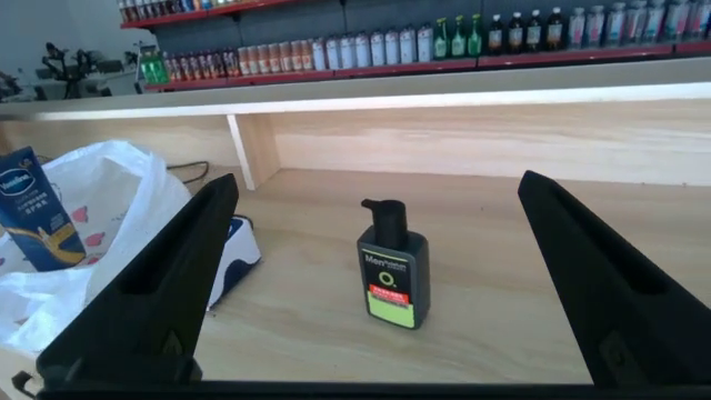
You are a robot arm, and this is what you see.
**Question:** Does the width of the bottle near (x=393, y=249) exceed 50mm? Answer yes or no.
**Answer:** yes

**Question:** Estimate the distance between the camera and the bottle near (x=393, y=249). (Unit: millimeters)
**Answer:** approx. 342mm

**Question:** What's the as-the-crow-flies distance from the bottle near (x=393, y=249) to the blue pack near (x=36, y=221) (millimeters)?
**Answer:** approx. 551mm

